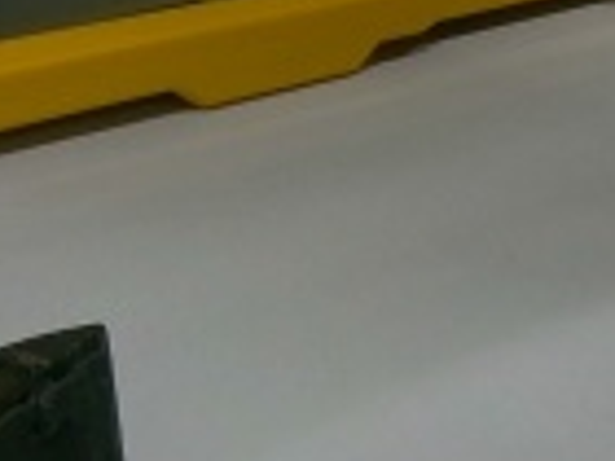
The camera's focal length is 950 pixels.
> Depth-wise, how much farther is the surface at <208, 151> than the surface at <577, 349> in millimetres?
66 millimeters
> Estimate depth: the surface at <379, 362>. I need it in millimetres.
201 millimeters
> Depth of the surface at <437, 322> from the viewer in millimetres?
210 millimeters
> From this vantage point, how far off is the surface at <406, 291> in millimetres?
218 millimeters
